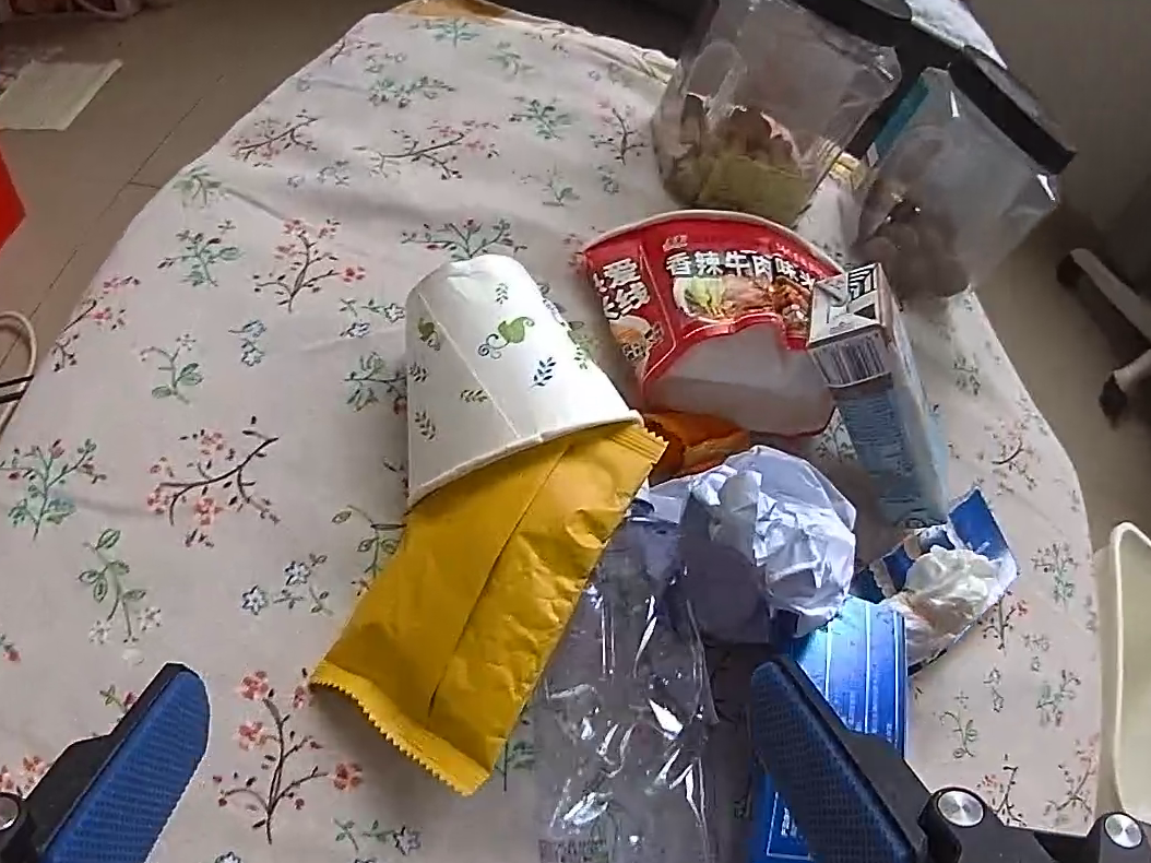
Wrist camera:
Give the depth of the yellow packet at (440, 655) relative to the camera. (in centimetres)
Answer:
19.9
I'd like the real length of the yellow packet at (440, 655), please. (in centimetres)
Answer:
11.3
